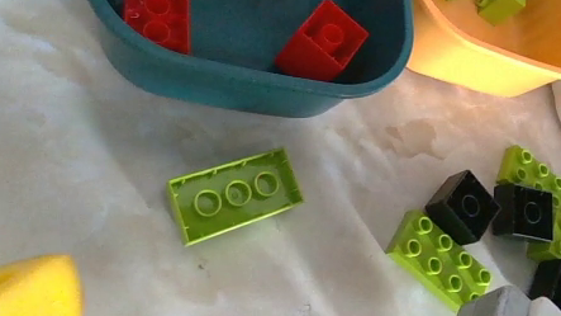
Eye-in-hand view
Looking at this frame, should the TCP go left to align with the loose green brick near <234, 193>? yes
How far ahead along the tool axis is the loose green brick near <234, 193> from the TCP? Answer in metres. 0.135 m
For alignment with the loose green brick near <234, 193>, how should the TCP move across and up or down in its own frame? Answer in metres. 0.047 m left and 0.079 m down
